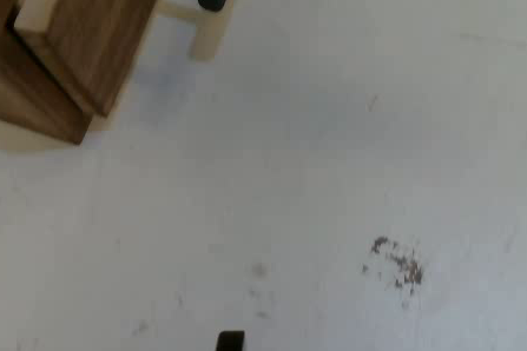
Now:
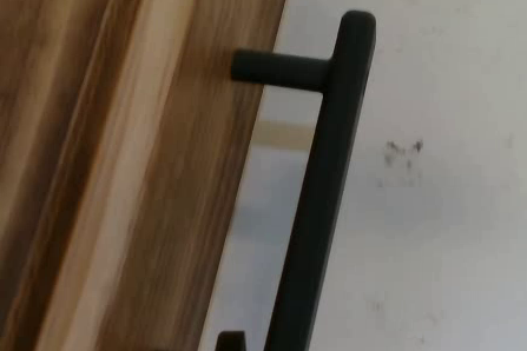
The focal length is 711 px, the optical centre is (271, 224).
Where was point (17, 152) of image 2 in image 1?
out of view
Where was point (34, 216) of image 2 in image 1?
out of view
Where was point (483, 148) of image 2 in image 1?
out of view
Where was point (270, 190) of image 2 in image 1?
out of view
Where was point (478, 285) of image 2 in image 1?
out of view
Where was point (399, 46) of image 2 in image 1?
out of view
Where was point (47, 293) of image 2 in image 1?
out of view
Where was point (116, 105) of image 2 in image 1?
out of view
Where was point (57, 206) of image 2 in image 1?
out of view
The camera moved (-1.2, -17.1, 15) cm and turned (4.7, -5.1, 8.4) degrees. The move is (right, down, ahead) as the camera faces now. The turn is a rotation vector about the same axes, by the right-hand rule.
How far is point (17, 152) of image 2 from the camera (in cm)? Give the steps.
Match in image 1: out of view, so can't triangulate
Depth by eye ≈ 22.3 cm
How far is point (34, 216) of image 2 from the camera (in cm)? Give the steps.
Match in image 1: out of view, so can't triangulate
Depth by eye ≈ 21.7 cm
